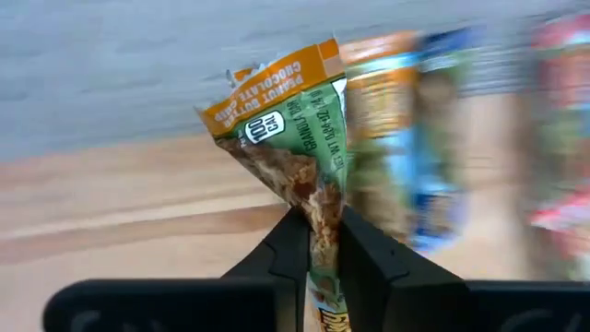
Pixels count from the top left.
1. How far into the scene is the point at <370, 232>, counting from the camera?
It's roughly 3.2 in from the lens.
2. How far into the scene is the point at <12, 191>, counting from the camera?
It's roughly 5.6 in from the lens.
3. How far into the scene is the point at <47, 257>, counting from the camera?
It's roughly 6.2 in from the lens.
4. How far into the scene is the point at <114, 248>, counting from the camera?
It's roughly 6.5 in from the lens.
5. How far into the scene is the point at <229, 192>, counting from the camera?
It's roughly 6.7 in from the lens.
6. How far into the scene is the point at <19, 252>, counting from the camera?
It's roughly 6.1 in from the lens.
